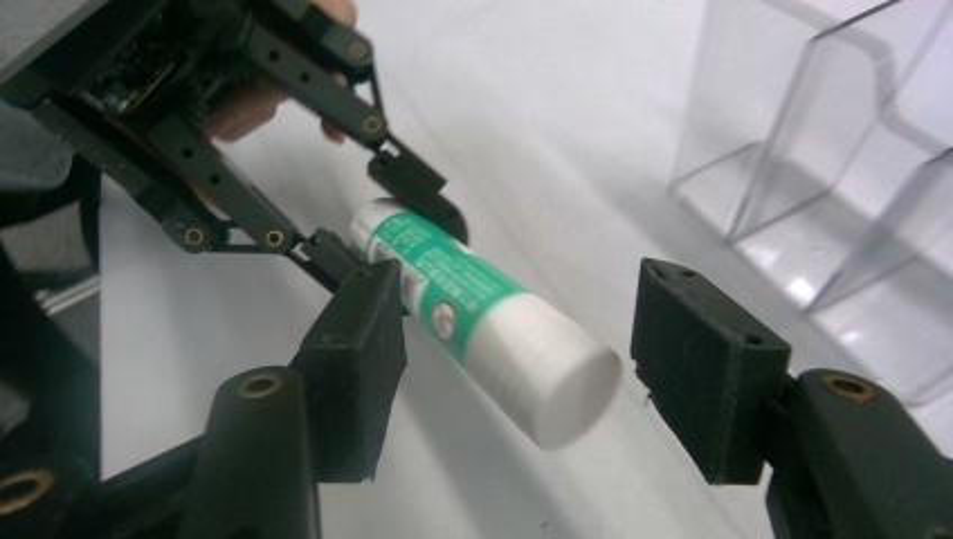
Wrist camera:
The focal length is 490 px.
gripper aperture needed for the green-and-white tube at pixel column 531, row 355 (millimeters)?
Approx. 24 mm
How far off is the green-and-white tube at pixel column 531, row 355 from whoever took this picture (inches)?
Approx. 4.2 in
